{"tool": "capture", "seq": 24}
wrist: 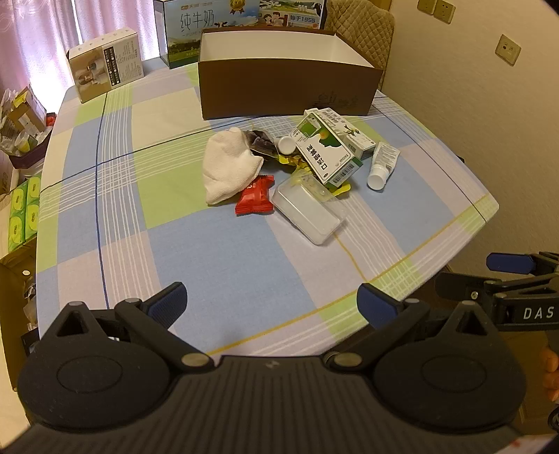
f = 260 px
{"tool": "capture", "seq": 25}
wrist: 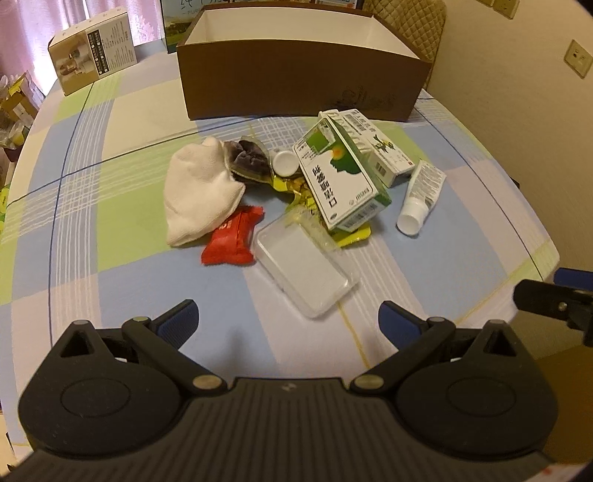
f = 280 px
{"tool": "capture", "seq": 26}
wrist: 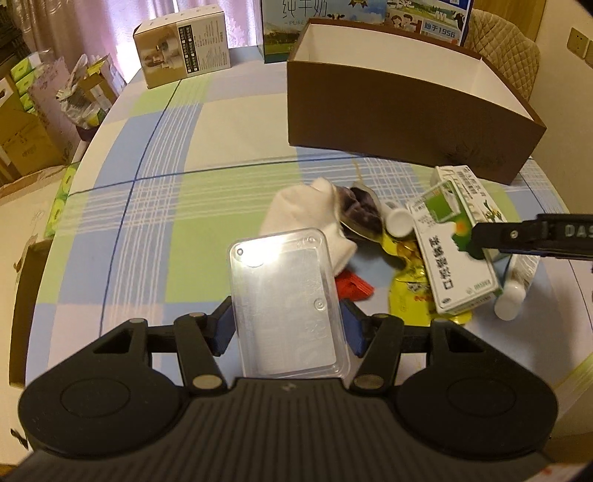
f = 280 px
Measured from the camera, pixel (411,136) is 0.298 meters away.
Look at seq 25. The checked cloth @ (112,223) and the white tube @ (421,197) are 0.352 meters apart.
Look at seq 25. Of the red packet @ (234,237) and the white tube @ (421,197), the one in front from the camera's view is the red packet.
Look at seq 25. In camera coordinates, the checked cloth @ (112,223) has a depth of 0.266 meters.
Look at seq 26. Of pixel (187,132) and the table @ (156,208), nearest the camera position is the table @ (156,208).
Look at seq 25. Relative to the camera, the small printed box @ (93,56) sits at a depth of 0.369 meters.
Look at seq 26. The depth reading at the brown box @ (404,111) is 0.272 meters.
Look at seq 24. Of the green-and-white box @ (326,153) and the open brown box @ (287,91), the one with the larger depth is the open brown box.
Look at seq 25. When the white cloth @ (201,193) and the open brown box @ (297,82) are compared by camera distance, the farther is the open brown box.
